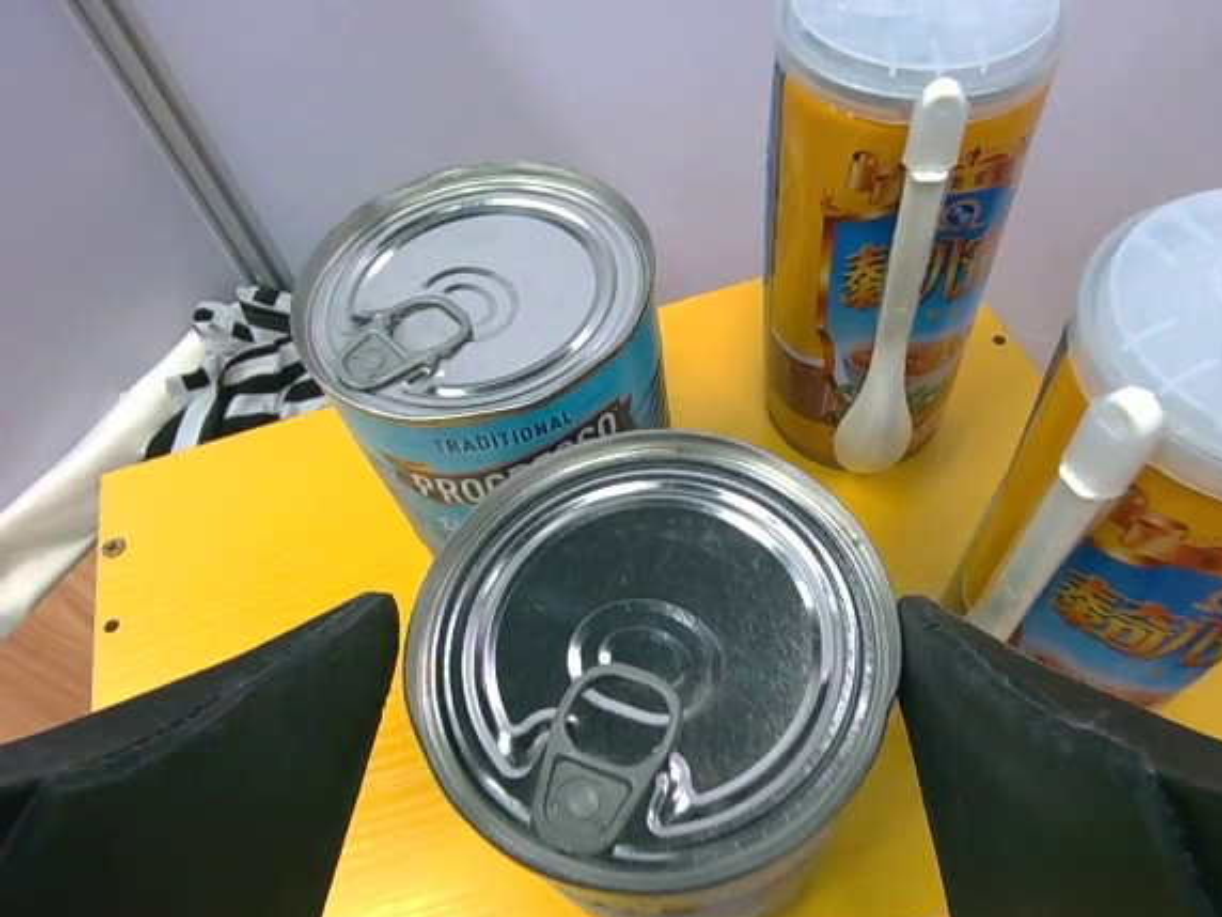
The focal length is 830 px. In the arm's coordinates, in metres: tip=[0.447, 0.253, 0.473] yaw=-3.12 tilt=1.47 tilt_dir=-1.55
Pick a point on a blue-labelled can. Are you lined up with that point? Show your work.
Blue-labelled can: at (481, 353)
Where the gripper would land if it went straight down: (641, 616)
Offset right in the picture ≈ -0.037 m
Offset up in the picture ≈ 0.065 m
Picture right, in the arm's axes = (cos(yaw), sin(yaw)) = (cos(-3.12), sin(-3.12)) = (-1.000, -0.022)
Picture up, in the arm's axes = (-sin(yaw), cos(yaw)) = (0.022, -1.000)
Move = offset right · picture right + offset up · picture up = -0.037 · (-1.000, -0.022) + 0.065 · (0.022, -1.000) = (0.038, -0.064) m
Goal = tip + move = (0.447, 0.253) + (0.038, -0.064) = (0.485, 0.189) m
Length of the move = √(0.038² + (-0.064)²) = 0.074 m
Lined up (within 0.02 m)? 0.074 ≥ 0.02, so no
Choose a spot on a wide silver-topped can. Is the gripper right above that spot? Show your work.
Wide silver-topped can: at (652, 665)
Where the gripper would land if it went straight down: (641, 616)
Offset right in the picture ≈ 0.003 m
Offset up in the picture ≈ -0.010 m
Picture right, in the arm's axes = (cos(yaw), sin(yaw)) = (cos(-3.12), sin(-3.12)) = (-1.000, -0.022)
Picture up, in the arm's axes = (-sin(yaw), cos(yaw)) = (0.022, -1.000)
Move = offset right · picture right + offset up · picture up = 0.003 · (-1.000, -0.022) + (-0.010) · (0.022, -1.000) = (-0.003, 0.010) m
Goal = tip + move = (0.447, 0.253) + (-0.003, 0.010) = (0.444, 0.263) m
Length of the move = √((-0.003)² + 0.010²) = 0.010 m
Lined up (within 0.02 m)? 0.010 < 0.02, so yes
